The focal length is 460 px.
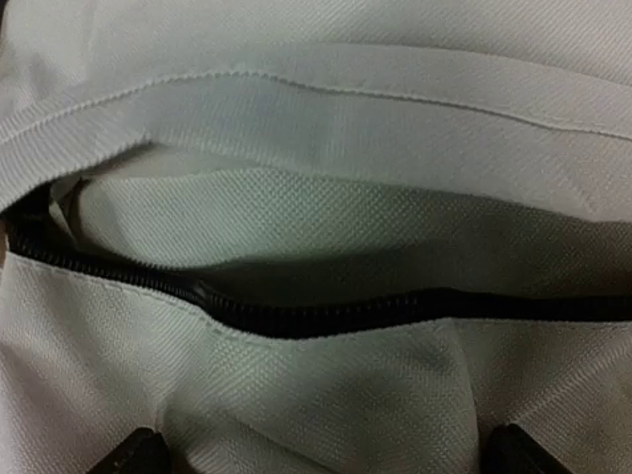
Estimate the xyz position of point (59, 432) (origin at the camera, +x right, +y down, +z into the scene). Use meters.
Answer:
(-0.057, 0.044, 0.085)

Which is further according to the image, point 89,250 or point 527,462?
point 89,250

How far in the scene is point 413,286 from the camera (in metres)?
0.090

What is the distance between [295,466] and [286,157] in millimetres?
62

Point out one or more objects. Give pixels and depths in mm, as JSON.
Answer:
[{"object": "black zipper", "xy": [315, 308], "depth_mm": 87}]

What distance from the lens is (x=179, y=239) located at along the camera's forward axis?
9.2 cm

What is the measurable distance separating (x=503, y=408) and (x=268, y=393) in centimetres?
4.9

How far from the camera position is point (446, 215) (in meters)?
0.087

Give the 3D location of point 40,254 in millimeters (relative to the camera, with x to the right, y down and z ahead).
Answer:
(-65, 4, 96)

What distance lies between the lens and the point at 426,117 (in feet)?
0.280

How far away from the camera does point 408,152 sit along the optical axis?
0.277 ft

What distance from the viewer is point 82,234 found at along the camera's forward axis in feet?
0.317

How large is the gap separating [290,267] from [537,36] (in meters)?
0.078

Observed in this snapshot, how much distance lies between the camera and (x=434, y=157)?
0.084 metres

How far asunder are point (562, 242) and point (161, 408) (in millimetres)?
92

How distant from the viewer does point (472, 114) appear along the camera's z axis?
8.5 cm
